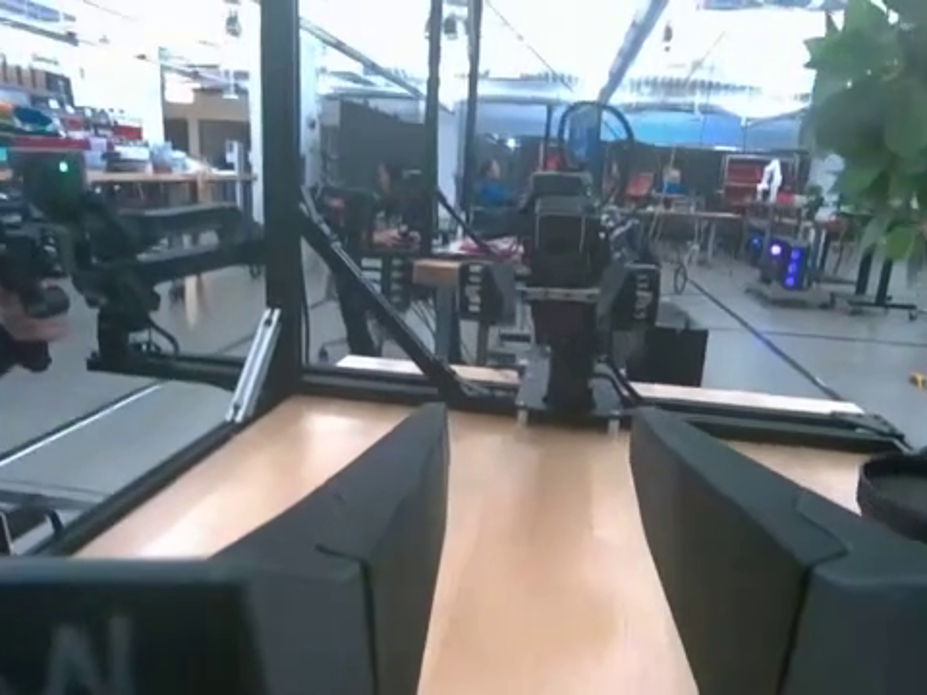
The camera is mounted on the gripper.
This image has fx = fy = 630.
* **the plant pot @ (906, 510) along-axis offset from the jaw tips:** 22.8 cm
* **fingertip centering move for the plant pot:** right: 25.3 cm, then down: 17.6 cm
